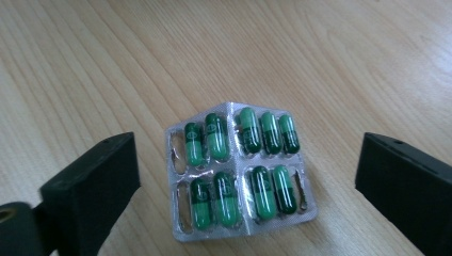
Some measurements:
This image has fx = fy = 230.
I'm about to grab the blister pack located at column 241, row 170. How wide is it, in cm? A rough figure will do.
7 centimeters

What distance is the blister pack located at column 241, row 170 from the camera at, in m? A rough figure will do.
0.10 meters

